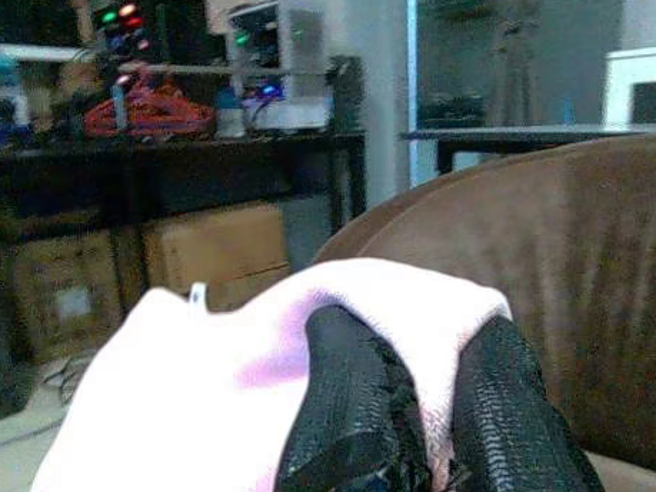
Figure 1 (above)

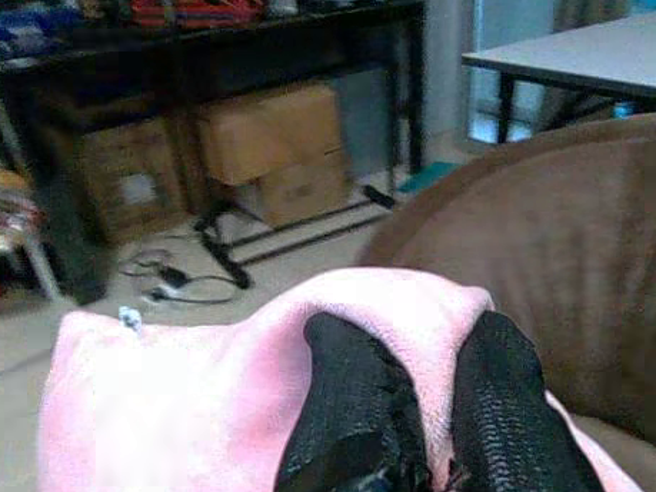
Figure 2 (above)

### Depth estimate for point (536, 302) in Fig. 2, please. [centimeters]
The depth is 66.7 centimeters.

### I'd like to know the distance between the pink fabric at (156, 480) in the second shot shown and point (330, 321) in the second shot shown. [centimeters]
Around 5.5 centimeters.

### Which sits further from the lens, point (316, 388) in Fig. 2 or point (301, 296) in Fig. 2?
I think point (301, 296) in Fig. 2.

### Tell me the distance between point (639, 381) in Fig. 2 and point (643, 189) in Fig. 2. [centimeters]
Straight line: 21.8 centimeters.

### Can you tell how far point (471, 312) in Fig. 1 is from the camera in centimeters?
Maybe 8.0 centimeters.

